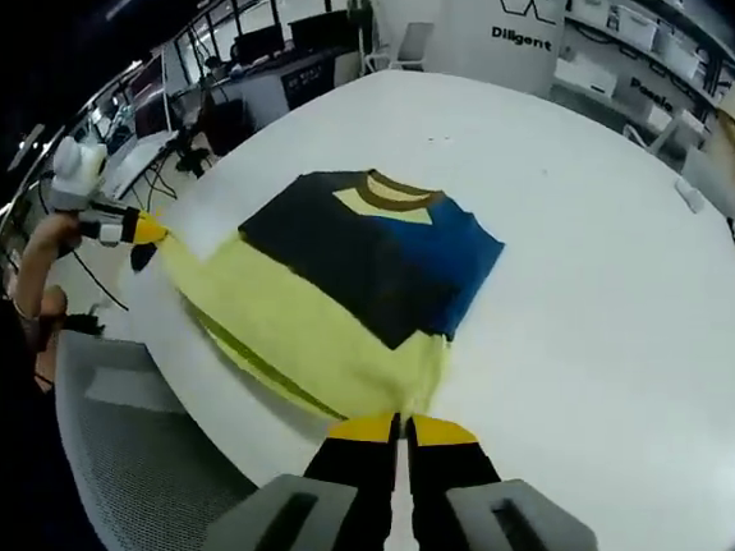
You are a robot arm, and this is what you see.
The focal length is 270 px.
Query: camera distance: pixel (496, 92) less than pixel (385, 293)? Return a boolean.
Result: false
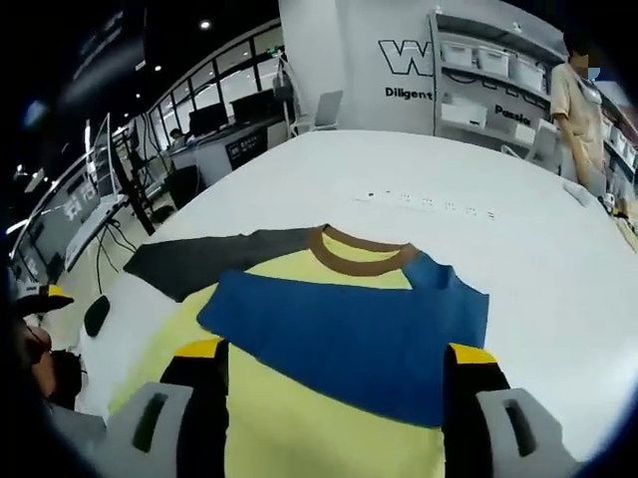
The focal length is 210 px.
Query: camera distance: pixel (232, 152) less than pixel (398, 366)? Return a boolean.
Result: false
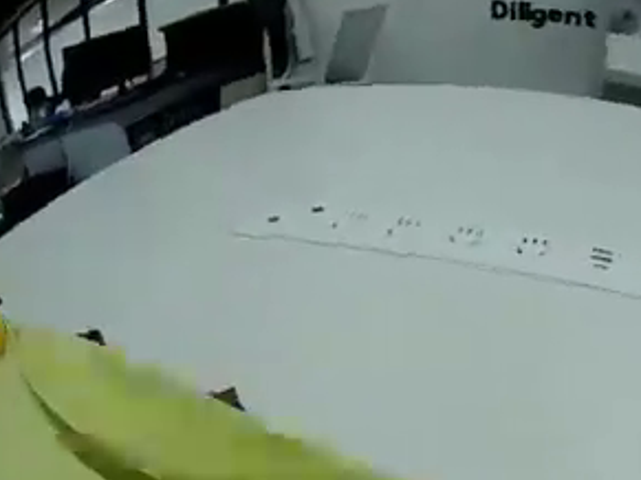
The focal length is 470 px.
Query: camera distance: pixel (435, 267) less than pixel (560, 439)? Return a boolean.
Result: false
